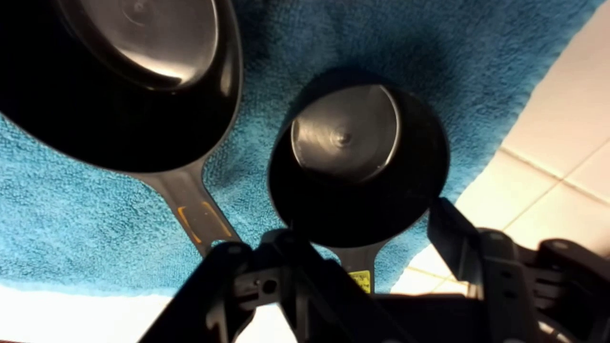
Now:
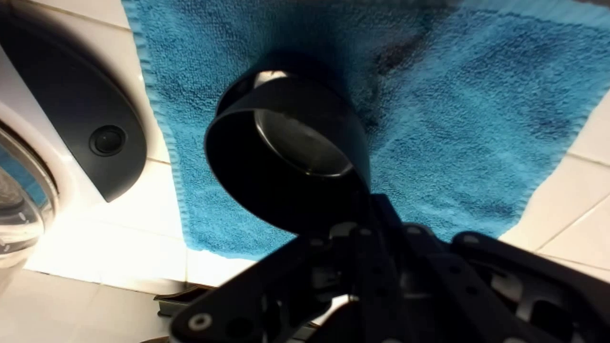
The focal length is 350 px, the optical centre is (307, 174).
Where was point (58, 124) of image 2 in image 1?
out of view
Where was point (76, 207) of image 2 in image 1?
out of view
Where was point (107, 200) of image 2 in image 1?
out of view
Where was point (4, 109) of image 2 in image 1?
out of view
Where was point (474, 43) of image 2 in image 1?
out of view
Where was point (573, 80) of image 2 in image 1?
[525, 34]
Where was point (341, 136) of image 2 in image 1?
moved
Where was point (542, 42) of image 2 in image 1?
out of view
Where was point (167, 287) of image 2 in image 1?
out of view
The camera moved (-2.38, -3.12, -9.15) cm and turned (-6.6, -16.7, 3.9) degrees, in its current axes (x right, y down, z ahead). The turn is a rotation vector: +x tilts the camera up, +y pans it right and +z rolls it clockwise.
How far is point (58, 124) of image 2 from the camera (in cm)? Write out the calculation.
Match in image 1: out of view, so can't triangulate
Depth by eye ~ 22.2 cm
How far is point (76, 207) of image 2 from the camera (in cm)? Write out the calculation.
Match in image 1: out of view, so can't triangulate
Depth by eye ~ 27.0 cm
